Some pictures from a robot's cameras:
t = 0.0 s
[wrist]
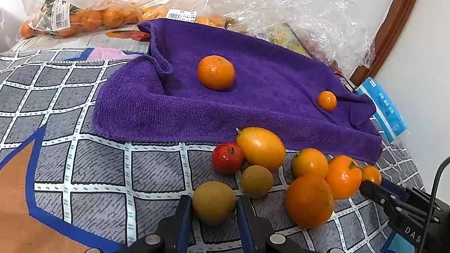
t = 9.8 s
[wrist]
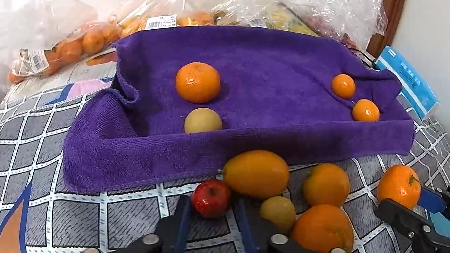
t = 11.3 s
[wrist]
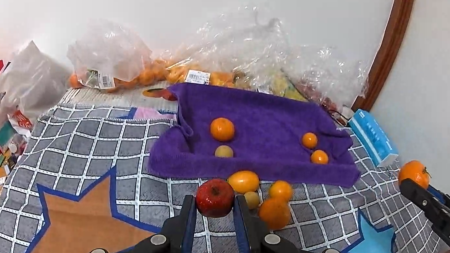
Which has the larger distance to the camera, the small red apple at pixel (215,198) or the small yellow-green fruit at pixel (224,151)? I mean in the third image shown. My answer is the small yellow-green fruit.
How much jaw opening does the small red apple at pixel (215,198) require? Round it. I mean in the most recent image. It's about 2 cm across.
